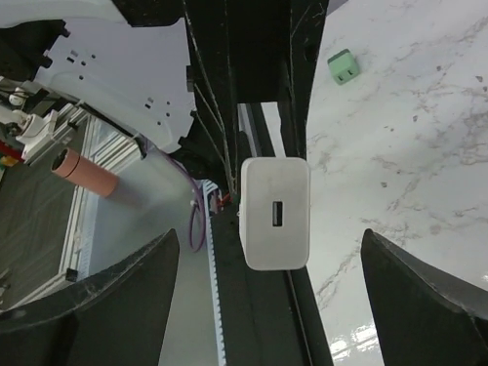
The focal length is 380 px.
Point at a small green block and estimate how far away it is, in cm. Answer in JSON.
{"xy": [344, 65], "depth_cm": 61.5}
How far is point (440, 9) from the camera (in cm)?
58.5
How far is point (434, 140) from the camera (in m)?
0.487
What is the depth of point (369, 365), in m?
0.408
